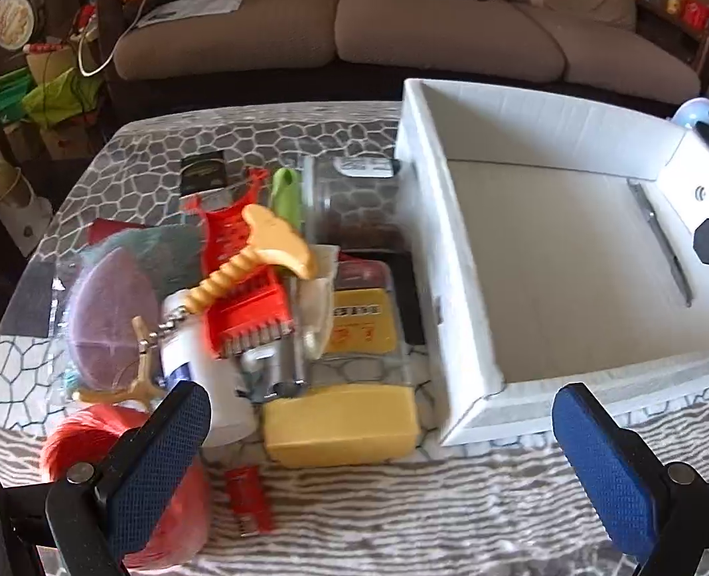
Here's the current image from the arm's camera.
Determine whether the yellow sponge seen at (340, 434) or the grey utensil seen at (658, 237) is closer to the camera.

The yellow sponge

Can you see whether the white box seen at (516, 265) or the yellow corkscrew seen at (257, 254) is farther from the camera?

The white box

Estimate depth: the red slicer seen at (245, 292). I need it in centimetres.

23.7 centimetres

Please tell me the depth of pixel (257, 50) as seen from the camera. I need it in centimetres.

85.0 centimetres

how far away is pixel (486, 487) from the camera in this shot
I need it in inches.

9.4 inches

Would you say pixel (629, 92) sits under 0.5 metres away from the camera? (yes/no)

No

